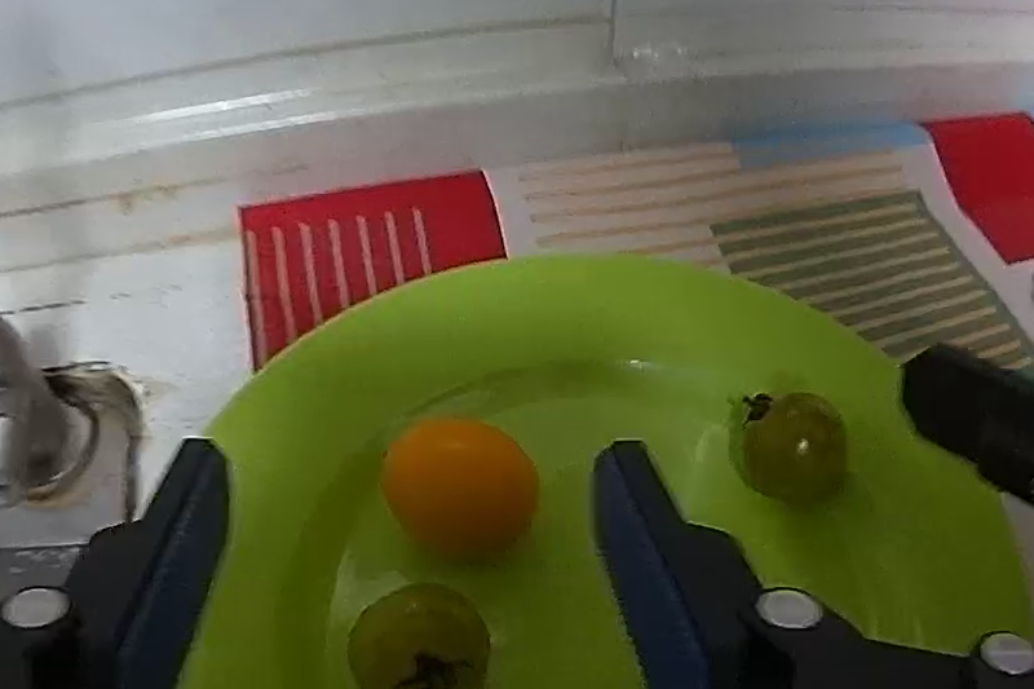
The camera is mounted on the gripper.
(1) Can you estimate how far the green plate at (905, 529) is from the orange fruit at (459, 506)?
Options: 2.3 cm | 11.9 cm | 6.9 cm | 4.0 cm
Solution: 11.9 cm
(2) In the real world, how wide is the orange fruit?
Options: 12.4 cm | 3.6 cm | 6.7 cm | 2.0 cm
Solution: 3.6 cm
